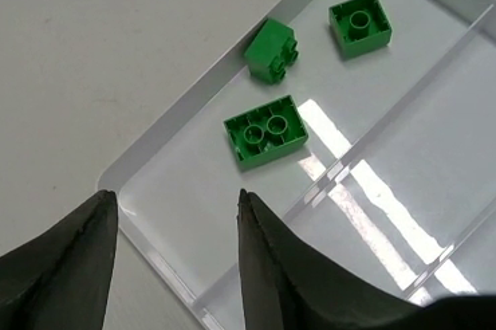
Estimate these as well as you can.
### Does a push to the right in the image carry the dark green rectangular plastic brick at (268, 132) toward or away from the dark green lego at (361, 23)?
toward

### If the picture were mirrored horizontally, on which side of the dark green lego at (361, 23) would the dark green rectangular plastic brick at (268, 132) show up, left or right?
right

### Moving the shallow white plastic tray at (459, 168) which way, left or right, would make it less off-centre in the picture?
left

